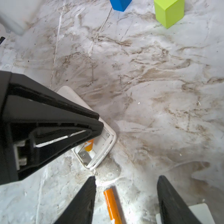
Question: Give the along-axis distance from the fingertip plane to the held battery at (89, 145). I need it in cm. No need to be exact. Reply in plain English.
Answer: The forward distance from the fingertips along the gripper's axis to the held battery at (89, 145) is 6 cm.

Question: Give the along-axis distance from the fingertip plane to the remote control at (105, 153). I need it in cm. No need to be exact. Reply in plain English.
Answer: The forward distance from the fingertips along the gripper's axis to the remote control at (105, 153) is 6 cm.

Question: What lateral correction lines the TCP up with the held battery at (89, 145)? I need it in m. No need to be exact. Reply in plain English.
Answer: To line the gripper up with the held battery at (89, 145), it needs to move 0.05 m left.

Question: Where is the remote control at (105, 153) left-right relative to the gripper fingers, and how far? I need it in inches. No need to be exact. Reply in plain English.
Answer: The lateral shift required before the jaws line up with the remote control at (105, 153) is 1 in left.

